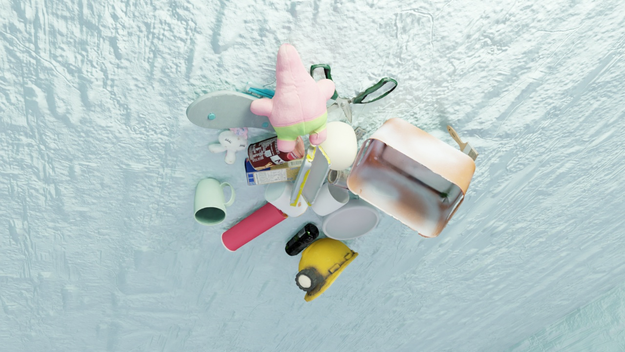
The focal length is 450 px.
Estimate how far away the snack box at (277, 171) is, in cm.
116.2
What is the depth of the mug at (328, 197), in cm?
129.0
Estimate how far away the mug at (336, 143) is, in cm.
109.2
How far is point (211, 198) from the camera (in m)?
1.129
